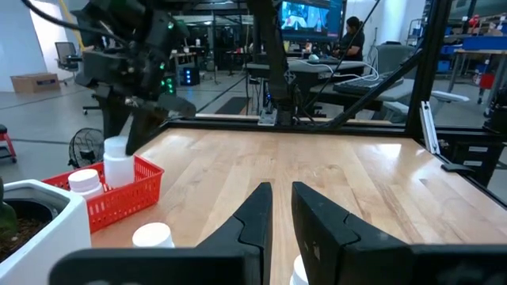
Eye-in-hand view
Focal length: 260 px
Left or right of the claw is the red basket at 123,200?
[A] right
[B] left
B
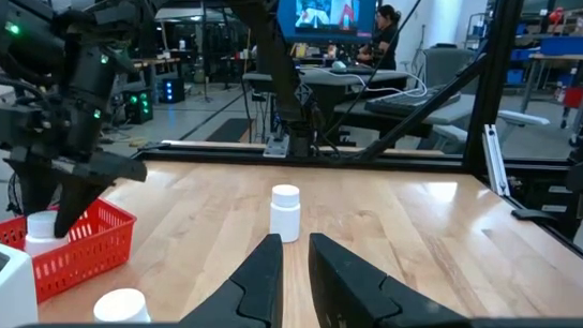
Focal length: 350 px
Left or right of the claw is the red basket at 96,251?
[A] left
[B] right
A
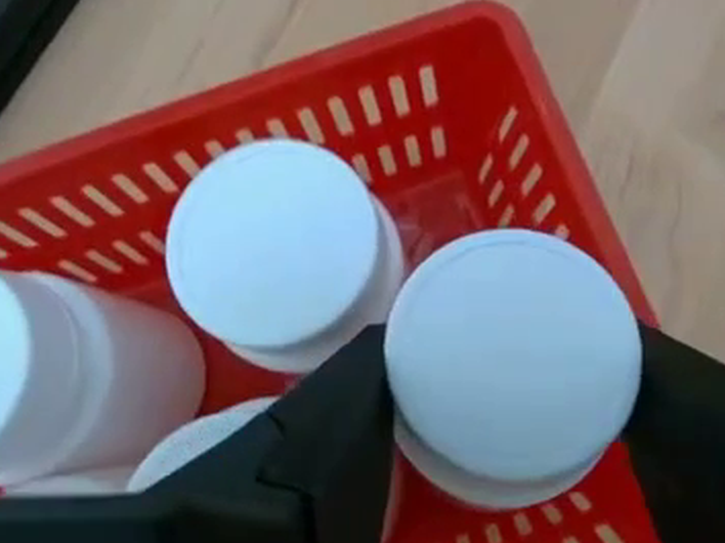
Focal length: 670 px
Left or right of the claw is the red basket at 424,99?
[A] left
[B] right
A
